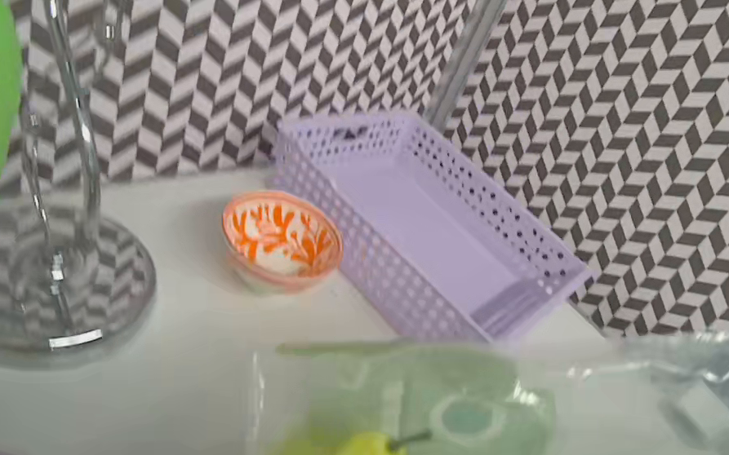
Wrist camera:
### Which is farther from the spot the photo was taken from, pixel column 508, row 6 or pixel column 103, row 300?
pixel column 508, row 6

### Please determine whether pixel column 373, row 66 is closer to the camera than pixel column 383, row 448.
no

### camera to pixel column 477, row 242 distance pls
I need it in inches. Roughly is fine.
28 inches

### Work out how far pixel column 508, row 6 is from pixel column 383, row 448. I need it in inches. Roughly is fine.
26 inches

### Report the depth value at pixel column 653, row 56. I need it in inches. Roughly is fine.
26 inches

### What is the distance between the camera and pixel column 455, row 195? I need it in inches. Roughly is fine.
29 inches

### How far off is pixel column 477, row 242 from pixel column 103, row 300? I need it in inches. Roughly is fine.
18 inches

